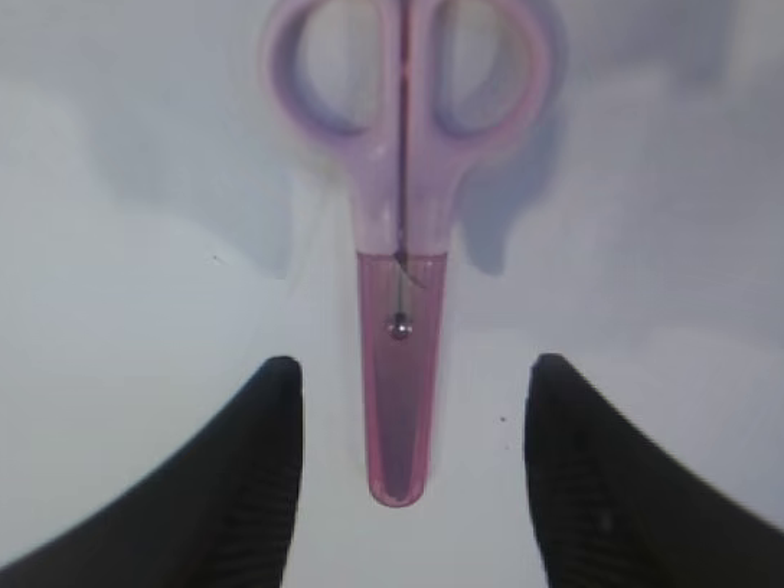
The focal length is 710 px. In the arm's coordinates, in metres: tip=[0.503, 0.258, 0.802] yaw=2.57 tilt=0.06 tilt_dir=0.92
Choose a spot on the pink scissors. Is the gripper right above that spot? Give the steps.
Pink scissors: pixel (405, 163)
Where the gripper would land: (414, 301)
Gap right in the picture ≈ -0.002 m
Gap up in the picture ≈ 0.029 m
Picture right, in the arm's axes = (cos(yaw), sin(yaw)) = (cos(2.57), sin(2.57)) = (-0.841, 0.541)
Picture up, in the arm's axes = (-sin(yaw), cos(yaw)) = (-0.541, -0.841)
Move = gap right × picture right + gap up × picture up = -0.002 × (-0.841, 0.541) + 0.029 × (-0.541, -0.841) = (-0.014, -0.025) m
New position = tip + move = (0.503, 0.258) + (-0.014, -0.025) = (0.489, 0.233) m
Distance to move = √((-0.014)² + (-0.025)²) = 0.029 m
Lined up (within 0.02 m)? 0.029 ≥ 0.02, so no
